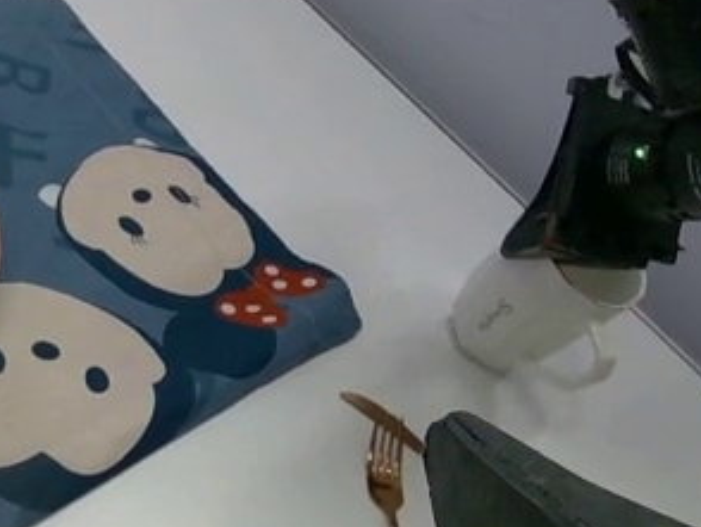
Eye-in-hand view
measured depth of the point at (456, 304): 26.4 in.
the point at (318, 115) rearward offset from the point at (67, 296): 10.8 in.
lens-to-point at (609, 144) distance: 20.7 in.
depth offset the point at (306, 118) relative to the point at (244, 239): 5.9 in.
the point at (418, 308) distance from lens: 27.2 in.
